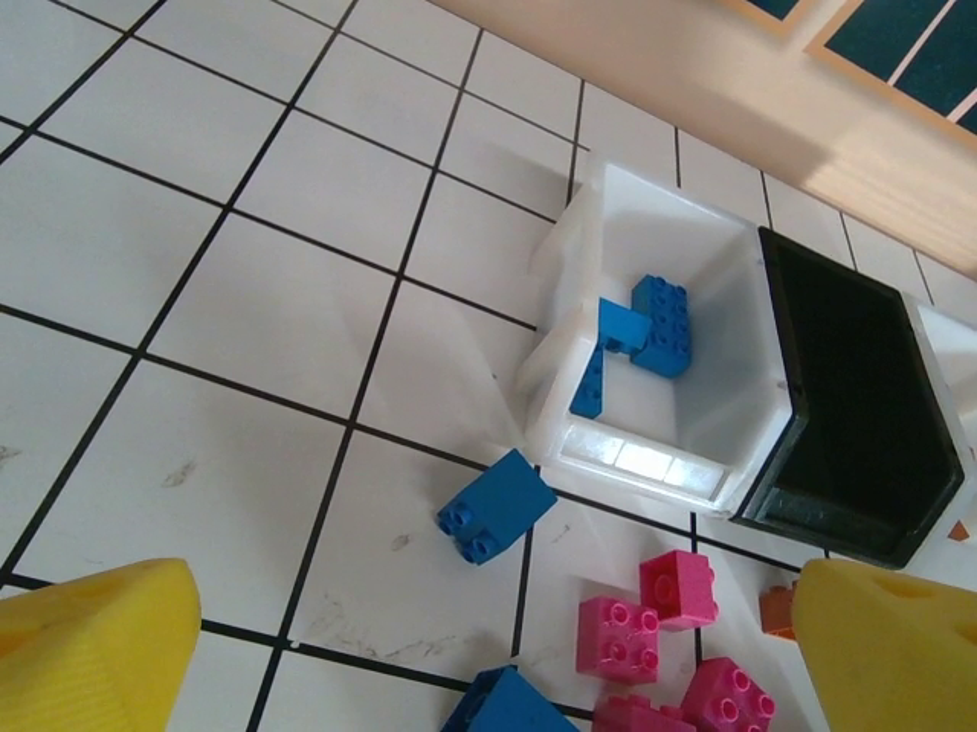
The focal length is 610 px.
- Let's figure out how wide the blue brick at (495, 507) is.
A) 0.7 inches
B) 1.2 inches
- B
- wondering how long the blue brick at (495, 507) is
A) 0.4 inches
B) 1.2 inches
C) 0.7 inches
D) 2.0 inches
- D
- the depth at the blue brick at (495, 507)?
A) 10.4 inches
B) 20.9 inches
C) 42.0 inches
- A
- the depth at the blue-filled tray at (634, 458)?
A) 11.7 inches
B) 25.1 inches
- A
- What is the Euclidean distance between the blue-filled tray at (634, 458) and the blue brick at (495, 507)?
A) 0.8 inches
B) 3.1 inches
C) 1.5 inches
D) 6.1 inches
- B
